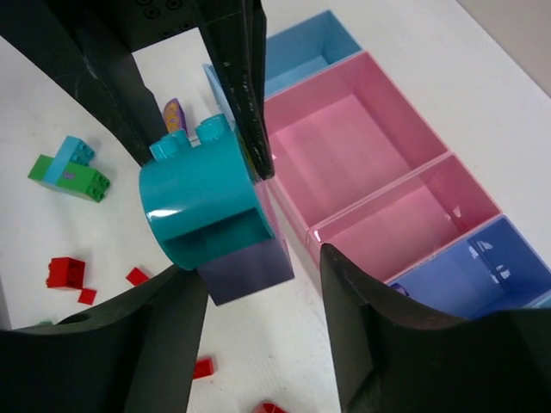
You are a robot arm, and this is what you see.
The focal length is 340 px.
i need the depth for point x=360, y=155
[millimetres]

~410 mm

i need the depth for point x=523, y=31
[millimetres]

~421 mm

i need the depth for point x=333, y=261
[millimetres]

~118 mm

